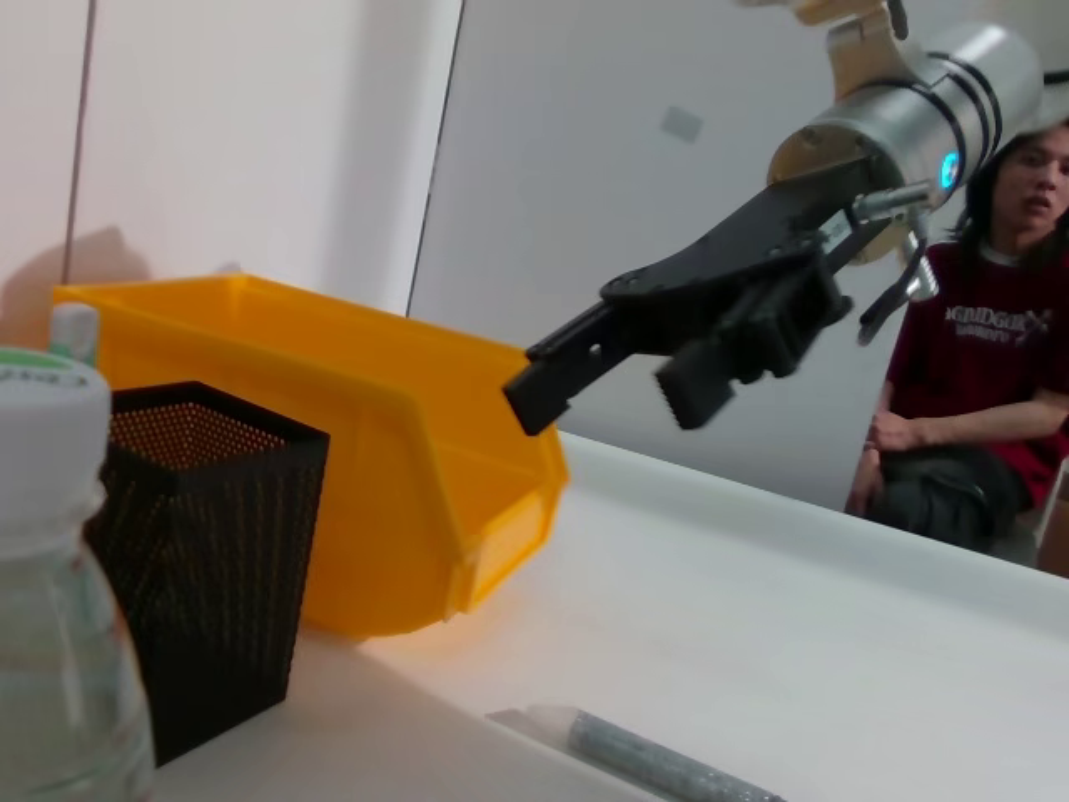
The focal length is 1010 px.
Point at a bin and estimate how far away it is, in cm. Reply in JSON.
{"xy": [368, 436], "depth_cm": 41.6}
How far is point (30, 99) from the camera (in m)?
0.463
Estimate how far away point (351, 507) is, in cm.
42.8
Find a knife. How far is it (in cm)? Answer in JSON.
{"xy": [653, 759], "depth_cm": 39.1}
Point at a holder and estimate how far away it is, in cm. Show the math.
Position in the image: (201, 568)
Edge pixels: (159, 764), (225, 392)
Size in pixels = √((225 − 159)² + (764 − 392)²) = 378 px
Real size ≈ 13.4 cm
Distance = focal length × real size / size in pixels = 1010 × 13.4 / 378 = 35.8 cm
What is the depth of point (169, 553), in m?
0.316
